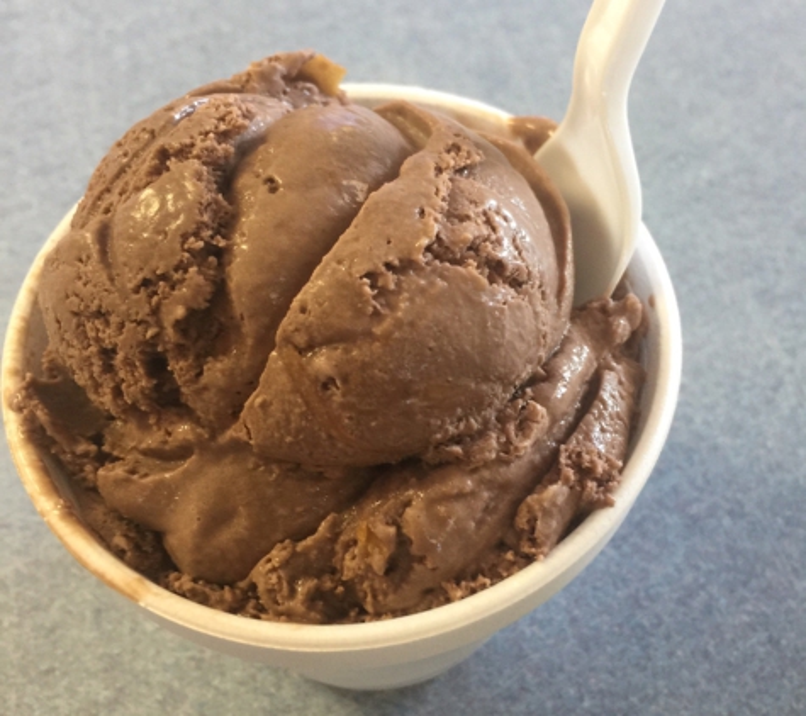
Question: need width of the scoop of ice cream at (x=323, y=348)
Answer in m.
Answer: around 0.075 metres

